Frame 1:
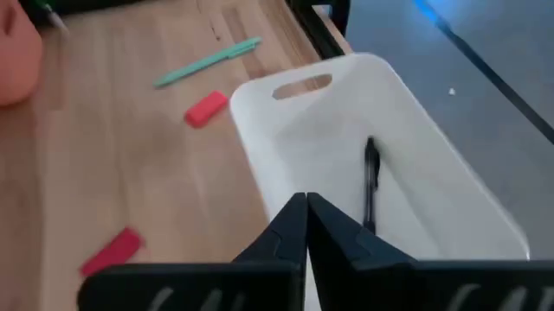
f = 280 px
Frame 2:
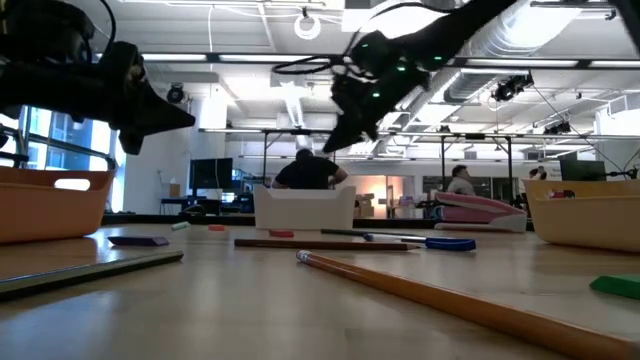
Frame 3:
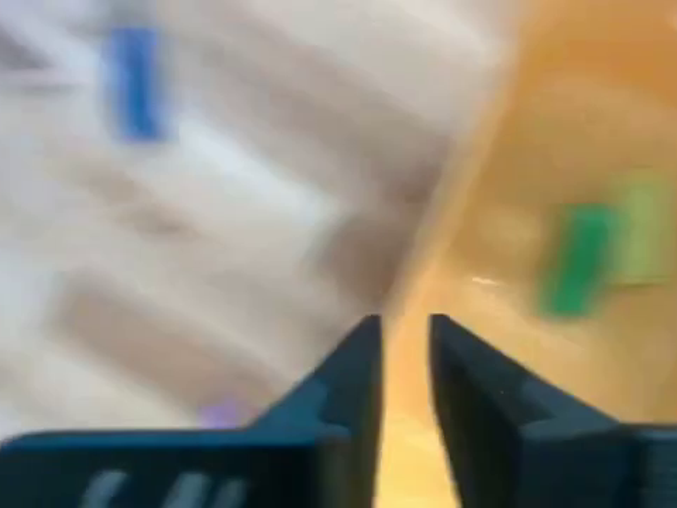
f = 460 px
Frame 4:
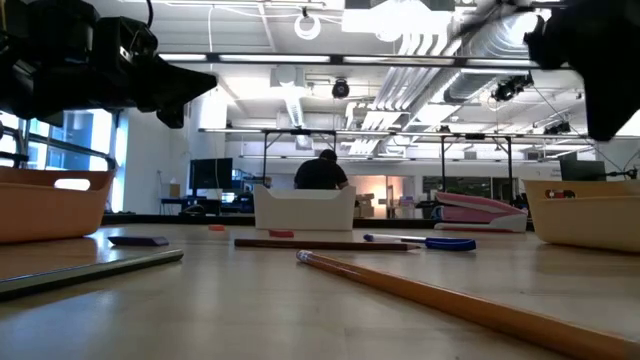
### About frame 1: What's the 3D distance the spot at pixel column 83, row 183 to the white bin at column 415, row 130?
0.304 m

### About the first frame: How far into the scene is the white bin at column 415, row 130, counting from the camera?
0.225 m

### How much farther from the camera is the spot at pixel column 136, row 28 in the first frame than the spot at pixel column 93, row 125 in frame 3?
0.150 m

